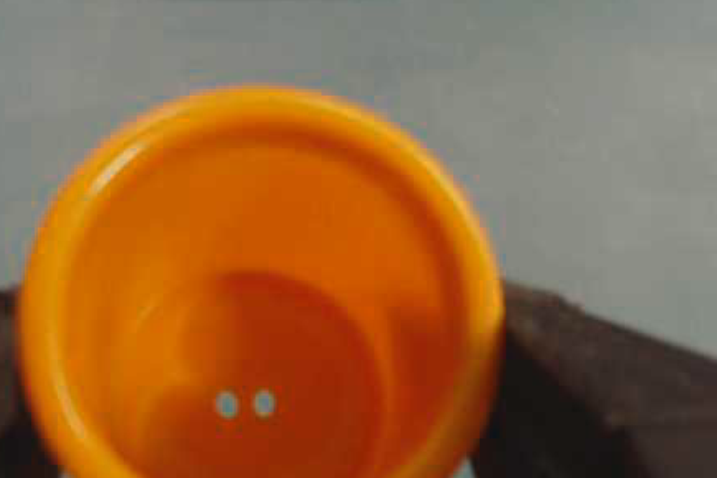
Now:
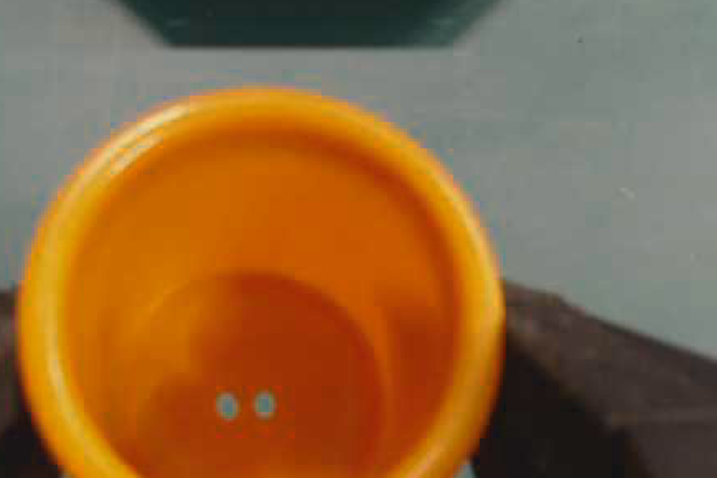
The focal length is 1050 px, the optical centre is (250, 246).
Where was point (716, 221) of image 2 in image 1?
[628, 127]
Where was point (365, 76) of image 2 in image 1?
[328, 15]
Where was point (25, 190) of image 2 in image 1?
[34, 107]
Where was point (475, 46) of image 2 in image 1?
out of view
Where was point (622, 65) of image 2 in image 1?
[549, 5]
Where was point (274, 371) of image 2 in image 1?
moved
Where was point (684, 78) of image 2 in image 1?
[602, 15]
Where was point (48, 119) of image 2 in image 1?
[54, 50]
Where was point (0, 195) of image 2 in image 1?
[13, 111]
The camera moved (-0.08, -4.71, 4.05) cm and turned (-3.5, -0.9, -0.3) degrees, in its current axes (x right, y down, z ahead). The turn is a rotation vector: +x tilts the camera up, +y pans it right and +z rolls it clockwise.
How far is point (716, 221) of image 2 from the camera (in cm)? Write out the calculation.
Same point in image 1: (628, 127)
Lens distortion: small
Corrected for the turn = (628, 127) rotated by (3.5, 0.9, 0.3) degrees = (651, 63)
Disparity in y = 63 - 221 = -158 px
Pixels from centre = 63 - 246 = -183 px
Depth = (focal length * move down - pixels from centre * move ahead) / disparity = (1050 * (-4.71) - (-183) * 4.05) / (-158) = (-4945.5 - (-741.15)) / (-158) = -4204.35 / (-158) = 26.6 cm
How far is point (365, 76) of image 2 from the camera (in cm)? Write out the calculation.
Same point in image 1: (328, 15)
Lens distortion: small
Corrected for the turn = (328, 15) rotated by (3.5, 0.9, 0.3) degrees = (347, -53)
Disparity in y = -53 - 76 = -129 px
Pixels from centre = -53 - 246 = -299 px
Depth = (focal length * move down - pixels from centre * move ahead) / disparity = (1050 * (-4.71) - (-299) * 4.05) / (-129) = (-4945.5 - (-1210.95)) / (-129) = -3734.55 / (-129) = 29.0 cm
